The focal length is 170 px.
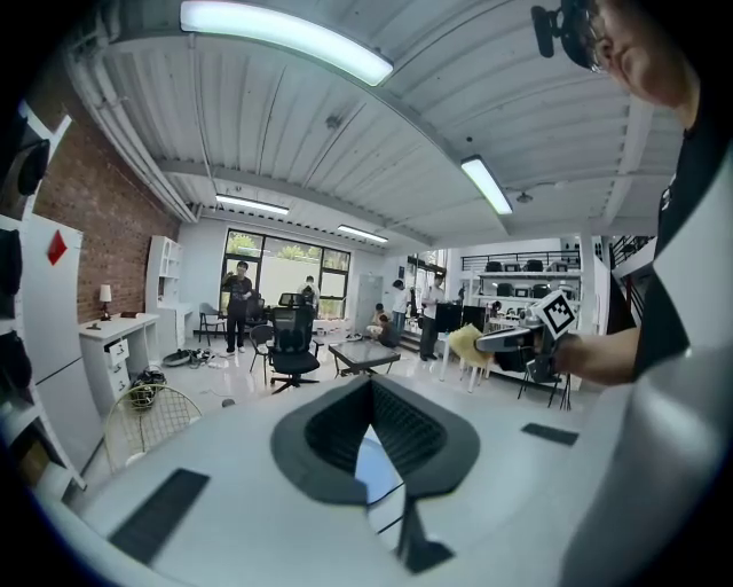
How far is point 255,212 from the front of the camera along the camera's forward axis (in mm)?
3467

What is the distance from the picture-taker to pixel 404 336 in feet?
15.046

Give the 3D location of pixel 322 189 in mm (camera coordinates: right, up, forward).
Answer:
(-736, 1706, 2564)

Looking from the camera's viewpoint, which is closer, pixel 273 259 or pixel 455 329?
pixel 455 329

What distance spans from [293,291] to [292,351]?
2824mm

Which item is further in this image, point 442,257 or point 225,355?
point 442,257

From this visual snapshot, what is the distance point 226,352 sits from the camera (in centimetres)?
251.0

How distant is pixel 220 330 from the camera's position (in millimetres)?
3223

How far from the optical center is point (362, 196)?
8.996 ft

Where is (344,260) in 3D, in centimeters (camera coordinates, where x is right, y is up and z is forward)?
(-73.1, 102.6, 544.5)

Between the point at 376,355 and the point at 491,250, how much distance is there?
7586 millimetres

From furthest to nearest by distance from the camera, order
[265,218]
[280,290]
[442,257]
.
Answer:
1. [442,257]
2. [280,290]
3. [265,218]

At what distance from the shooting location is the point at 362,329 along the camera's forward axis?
16.413 feet

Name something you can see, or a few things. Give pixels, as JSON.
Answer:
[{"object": "plate", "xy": [375, 464]}]

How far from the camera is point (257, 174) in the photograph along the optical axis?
6.645 feet

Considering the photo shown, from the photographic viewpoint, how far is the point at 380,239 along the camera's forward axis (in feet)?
12.535

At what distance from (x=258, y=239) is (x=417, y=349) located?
492.0 centimetres

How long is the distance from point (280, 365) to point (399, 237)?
4.066 metres
